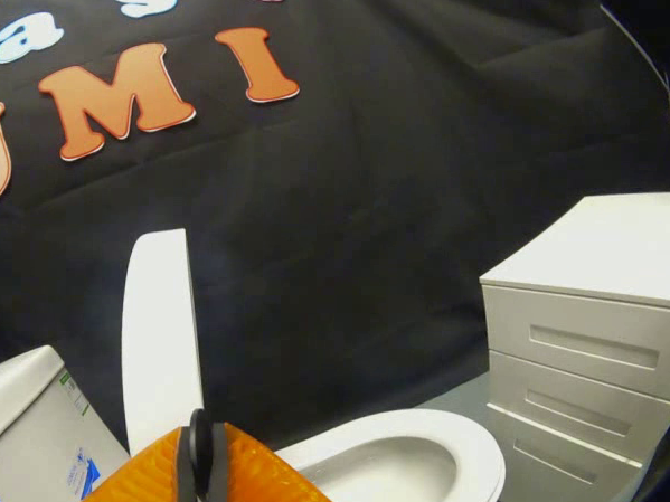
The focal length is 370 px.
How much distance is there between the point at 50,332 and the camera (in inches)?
28.37

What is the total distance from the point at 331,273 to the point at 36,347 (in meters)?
0.869

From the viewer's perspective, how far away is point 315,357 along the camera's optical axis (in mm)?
1040

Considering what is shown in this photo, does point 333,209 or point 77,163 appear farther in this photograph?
point 333,209

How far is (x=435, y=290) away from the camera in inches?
47.63

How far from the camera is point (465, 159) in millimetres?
1253

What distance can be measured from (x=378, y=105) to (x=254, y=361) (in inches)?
38.64

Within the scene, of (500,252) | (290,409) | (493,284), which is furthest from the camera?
(500,252)

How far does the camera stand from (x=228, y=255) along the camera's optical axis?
0.918m

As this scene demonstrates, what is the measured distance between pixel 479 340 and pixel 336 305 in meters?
0.659

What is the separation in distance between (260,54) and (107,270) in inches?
33.49

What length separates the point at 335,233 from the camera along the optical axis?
104.9 cm

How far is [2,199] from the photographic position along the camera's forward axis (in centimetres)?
64.9

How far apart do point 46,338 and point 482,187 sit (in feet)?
4.994

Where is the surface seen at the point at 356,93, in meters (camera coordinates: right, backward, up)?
(0.108, -1.086, 0.570)

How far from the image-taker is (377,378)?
3.733ft

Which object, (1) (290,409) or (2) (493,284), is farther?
(1) (290,409)

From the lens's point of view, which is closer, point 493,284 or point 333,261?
point 493,284

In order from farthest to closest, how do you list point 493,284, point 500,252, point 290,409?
point 500,252, point 290,409, point 493,284

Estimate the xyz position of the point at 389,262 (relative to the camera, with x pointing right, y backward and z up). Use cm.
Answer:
(17.1, -113.1, -3.6)

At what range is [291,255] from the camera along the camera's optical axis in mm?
994

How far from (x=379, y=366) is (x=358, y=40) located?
124.9 centimetres

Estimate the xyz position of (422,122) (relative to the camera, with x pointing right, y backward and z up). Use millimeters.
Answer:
(333, -1183, 498)
